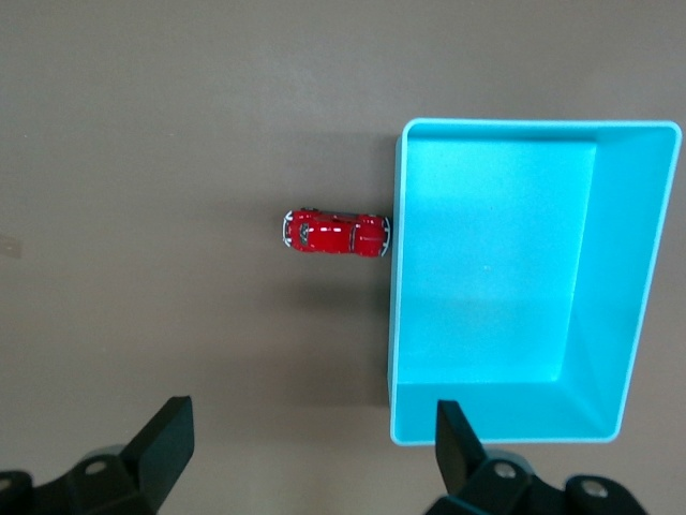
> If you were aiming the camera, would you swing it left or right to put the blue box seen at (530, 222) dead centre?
right
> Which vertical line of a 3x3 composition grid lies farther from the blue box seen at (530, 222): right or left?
left
